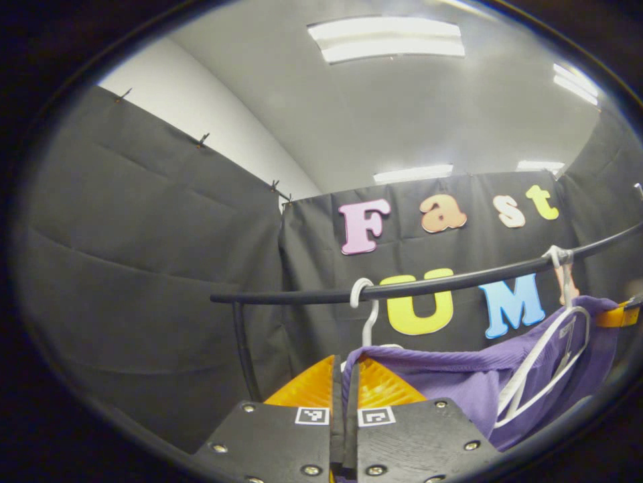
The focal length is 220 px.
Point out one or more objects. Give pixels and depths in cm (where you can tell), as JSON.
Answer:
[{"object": "white hanger", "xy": [542, 365]}, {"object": "black rail", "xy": [312, 296], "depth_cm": 23.5}, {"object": "purple garment", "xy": [446, 382]}]

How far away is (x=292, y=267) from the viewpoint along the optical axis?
1043mm

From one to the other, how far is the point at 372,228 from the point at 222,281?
30.11 inches

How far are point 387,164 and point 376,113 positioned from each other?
1.011 metres

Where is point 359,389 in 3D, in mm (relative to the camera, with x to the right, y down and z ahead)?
(17, 85, 83)

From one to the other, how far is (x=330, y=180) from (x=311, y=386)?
10.170 ft

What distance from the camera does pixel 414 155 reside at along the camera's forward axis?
2379 millimetres

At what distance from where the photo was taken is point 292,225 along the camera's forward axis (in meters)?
1.216

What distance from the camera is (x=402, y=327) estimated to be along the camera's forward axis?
2.518 ft

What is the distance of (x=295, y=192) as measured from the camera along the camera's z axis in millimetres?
2265

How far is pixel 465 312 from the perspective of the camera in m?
0.687

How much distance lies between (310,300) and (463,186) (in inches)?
47.07

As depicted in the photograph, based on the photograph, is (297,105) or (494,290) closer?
(494,290)

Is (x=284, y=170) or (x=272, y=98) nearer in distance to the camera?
(x=272, y=98)

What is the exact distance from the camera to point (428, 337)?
27.54 inches

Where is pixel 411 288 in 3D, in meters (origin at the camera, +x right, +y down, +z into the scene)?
(0.088, 0.053, 0.193)

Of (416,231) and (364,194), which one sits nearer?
(416,231)

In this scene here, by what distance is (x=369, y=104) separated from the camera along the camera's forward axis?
1593 millimetres
